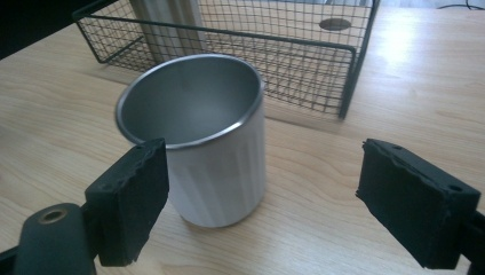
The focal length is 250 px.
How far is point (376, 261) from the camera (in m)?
0.164
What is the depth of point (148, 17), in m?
0.312
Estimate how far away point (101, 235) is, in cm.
6.2
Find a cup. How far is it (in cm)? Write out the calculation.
Location: (191, 103)
Endpoints: (189, 56), (191, 223)
Size in the image = sqrt((191 - 189)^2 + (223 - 56)^2) = 167 px
Actual size: about 12.0 cm
Distance = focal length * actual size / size in the image = 250 * 12.0 / 167 = 18.0 cm
